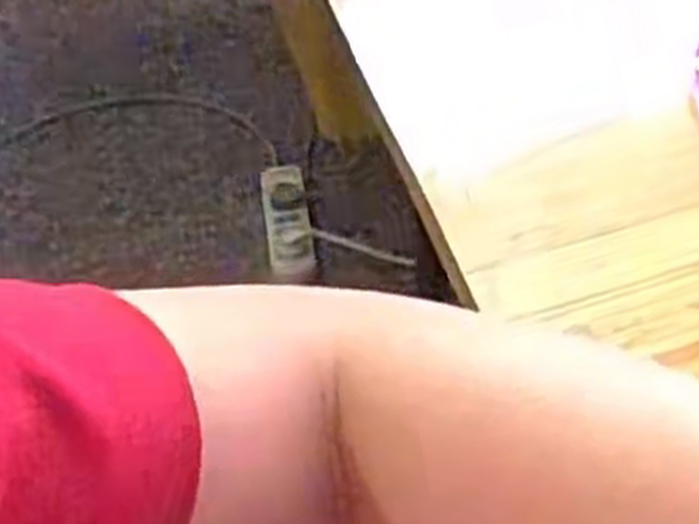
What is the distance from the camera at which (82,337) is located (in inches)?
10.48

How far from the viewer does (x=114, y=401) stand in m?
0.259

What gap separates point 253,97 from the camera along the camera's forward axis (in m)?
1.752

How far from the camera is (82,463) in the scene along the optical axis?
254mm

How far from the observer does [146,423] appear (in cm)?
26.1

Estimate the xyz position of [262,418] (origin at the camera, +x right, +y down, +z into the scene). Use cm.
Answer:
(-2.2, 4.1, 30.6)

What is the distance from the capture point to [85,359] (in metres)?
0.261

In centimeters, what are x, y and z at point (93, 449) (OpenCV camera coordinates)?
(-5.4, 4.0, 25.5)

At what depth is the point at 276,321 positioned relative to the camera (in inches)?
12.49

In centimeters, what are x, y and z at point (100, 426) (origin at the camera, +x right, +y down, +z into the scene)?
(-5.3, 3.5, 25.6)

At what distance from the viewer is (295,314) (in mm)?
318

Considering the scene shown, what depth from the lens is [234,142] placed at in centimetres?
179.4
